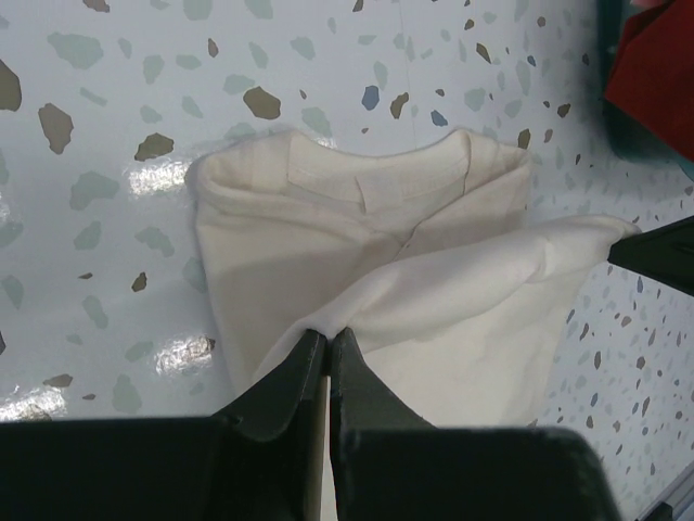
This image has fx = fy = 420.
What's the depth of the spot at (x=411, y=28) in this frame? In millimeters, please.
272 mm or so.
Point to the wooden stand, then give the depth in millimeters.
I can't find the wooden stand in this picture.
The spot at (x=194, y=104) to the cream cloth at pixel (x=434, y=272), how far? In millimeters, please.
Best guess: 147 mm.
